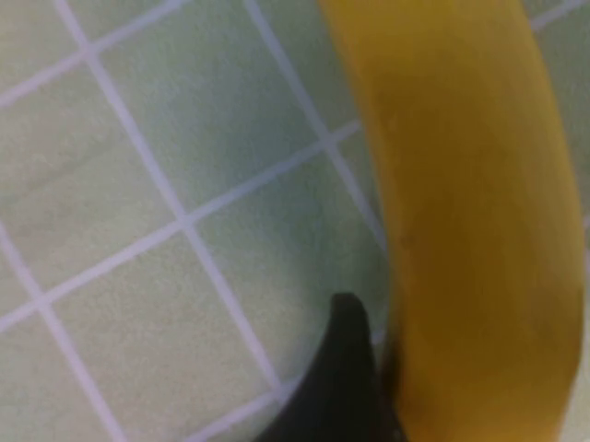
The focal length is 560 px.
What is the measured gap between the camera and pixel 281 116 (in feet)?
0.47

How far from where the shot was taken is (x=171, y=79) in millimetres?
143

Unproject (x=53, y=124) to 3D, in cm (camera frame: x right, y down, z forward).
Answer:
(-6.1, -2.8, 14.4)

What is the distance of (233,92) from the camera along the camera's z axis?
143 mm

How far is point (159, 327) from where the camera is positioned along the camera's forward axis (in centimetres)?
14.7

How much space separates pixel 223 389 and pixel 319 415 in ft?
0.24

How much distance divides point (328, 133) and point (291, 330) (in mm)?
52

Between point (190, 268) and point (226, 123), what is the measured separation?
0.04 meters

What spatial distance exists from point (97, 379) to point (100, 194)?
0.160 feet

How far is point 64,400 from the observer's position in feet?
0.49

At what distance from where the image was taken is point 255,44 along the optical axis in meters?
0.14

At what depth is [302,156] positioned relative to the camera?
143mm

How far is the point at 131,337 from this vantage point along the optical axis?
0.15 meters

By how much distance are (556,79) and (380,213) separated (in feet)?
0.18

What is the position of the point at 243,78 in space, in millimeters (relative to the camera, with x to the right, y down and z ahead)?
(-13, -39, 142)

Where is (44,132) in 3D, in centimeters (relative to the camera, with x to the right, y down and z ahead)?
(-6.4, -2.6, 14.4)

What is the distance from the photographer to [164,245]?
14.5 centimetres

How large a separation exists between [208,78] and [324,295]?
0.207 feet
